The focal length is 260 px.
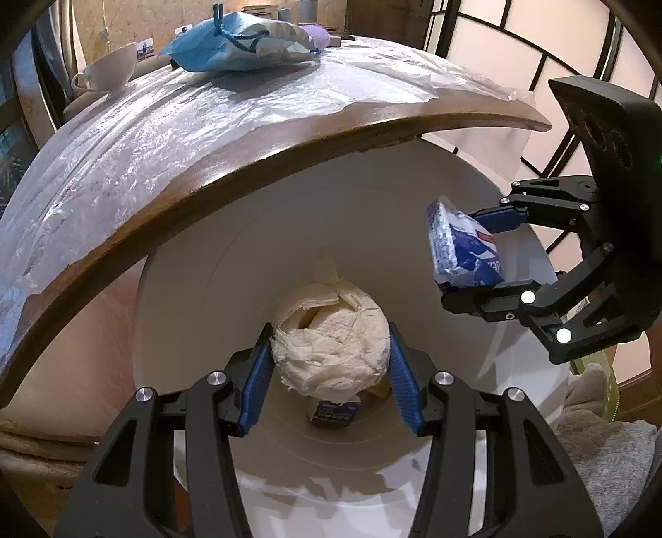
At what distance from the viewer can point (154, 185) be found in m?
0.073

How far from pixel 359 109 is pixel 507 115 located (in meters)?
0.161

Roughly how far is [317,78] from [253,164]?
4.40 inches

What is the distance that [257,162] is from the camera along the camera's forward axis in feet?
0.269

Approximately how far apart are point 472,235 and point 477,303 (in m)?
0.037

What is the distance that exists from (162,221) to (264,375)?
6.7cm

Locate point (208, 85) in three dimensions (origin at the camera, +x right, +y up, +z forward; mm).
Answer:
(-90, 138, 135)

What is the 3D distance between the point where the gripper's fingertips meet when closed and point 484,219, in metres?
0.125

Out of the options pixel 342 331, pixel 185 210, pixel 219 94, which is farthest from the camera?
pixel 219 94

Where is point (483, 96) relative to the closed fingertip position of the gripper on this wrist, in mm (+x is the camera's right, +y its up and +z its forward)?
(151, 206, 41)

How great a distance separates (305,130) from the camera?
9.3 cm

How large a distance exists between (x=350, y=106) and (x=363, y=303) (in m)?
0.098

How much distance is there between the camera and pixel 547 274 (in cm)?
14.3

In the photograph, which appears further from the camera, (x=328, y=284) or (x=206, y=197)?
(x=328, y=284)

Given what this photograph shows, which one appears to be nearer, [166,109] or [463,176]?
[166,109]

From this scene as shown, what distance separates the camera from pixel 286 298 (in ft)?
0.369

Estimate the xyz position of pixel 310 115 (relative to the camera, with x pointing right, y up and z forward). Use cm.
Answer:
(-0.9, 7.2, 10.2)

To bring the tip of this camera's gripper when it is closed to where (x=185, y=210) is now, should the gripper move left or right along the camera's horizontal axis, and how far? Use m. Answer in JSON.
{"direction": "left", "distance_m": 0.048}

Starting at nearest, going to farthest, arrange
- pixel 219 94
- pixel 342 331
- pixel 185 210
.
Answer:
pixel 185 210 → pixel 342 331 → pixel 219 94

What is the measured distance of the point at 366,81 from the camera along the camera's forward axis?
0.463ft

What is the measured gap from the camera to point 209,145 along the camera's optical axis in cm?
8.5

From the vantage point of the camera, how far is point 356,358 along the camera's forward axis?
92 mm

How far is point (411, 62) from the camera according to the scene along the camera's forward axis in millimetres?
212

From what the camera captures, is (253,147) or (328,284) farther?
(328,284)

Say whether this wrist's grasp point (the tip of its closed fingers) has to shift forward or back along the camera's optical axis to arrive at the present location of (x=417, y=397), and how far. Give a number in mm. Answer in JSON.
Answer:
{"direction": "back", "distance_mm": 61}

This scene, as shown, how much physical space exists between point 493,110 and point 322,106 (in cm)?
15.8

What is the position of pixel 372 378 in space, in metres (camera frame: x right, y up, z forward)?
(0.016, -0.040, 0.090)
